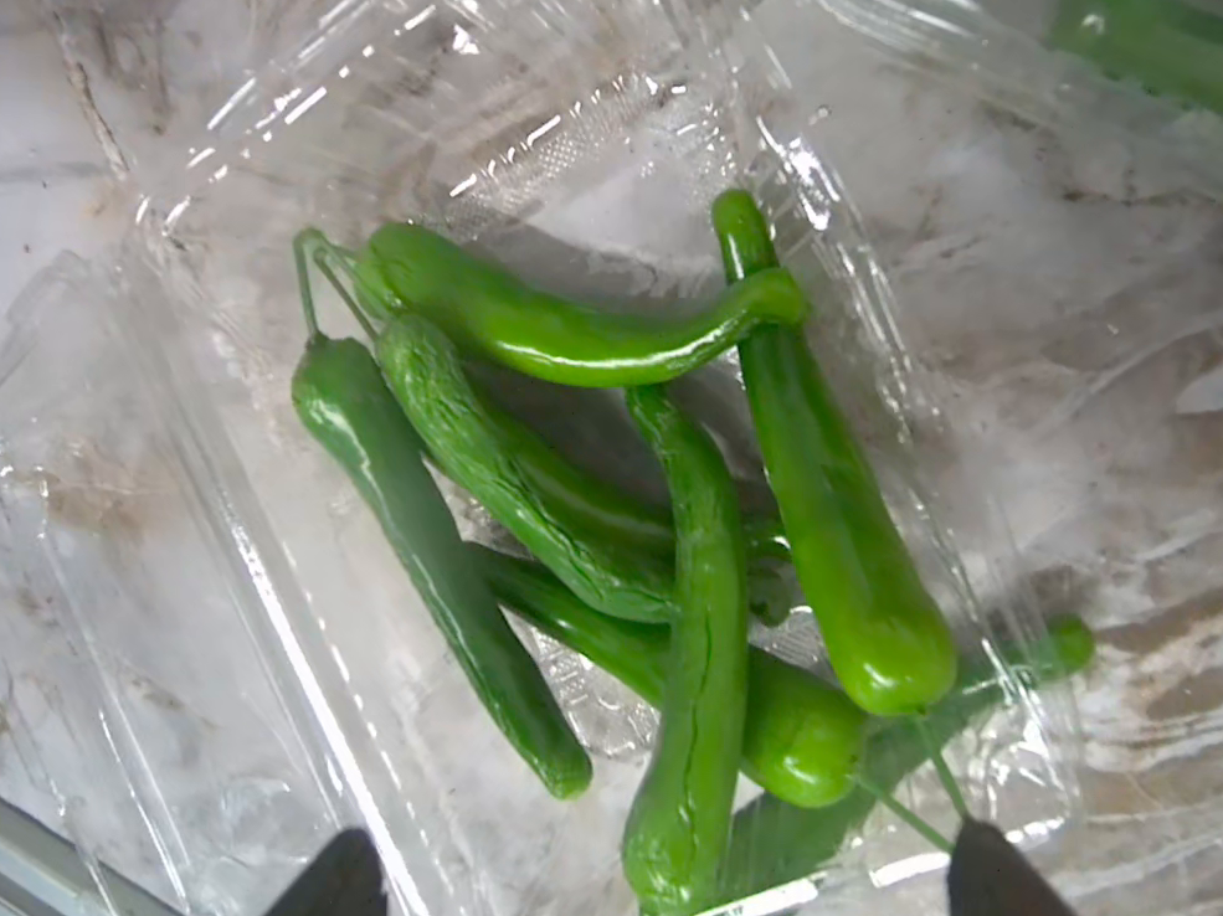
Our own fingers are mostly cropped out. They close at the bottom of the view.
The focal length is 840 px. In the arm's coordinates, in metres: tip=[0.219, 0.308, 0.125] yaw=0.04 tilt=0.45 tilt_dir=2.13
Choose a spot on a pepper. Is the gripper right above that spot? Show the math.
Pepper: at (505, 322)
Where the gripper would land: (756, 646)
Error right in the image ≈ -0.057 m
Error up in the image ≈ 0.059 m
Image right, in the arm's axes = (cos(yaw), sin(yaw)) = (cos(0.04), sin(0.04)) = (0.999, 0.040)
Image up, in the arm's axes = (-sin(yaw), cos(yaw)) = (-0.040, 0.999)
Move = error right * image right + error up * image up = -0.057 * (0.999, 0.040) + 0.059 * (-0.040, 0.999) = (-0.059, 0.057) m
Goal = tip + move = (0.219, 0.308) + (-0.059, 0.057) = (0.160, 0.365) m
Length of the move = sqrt((-0.059)^2 + 0.057^2) = 0.082 m
Lined up (within 0.02 m)? 0.082 >= 0.02, so no
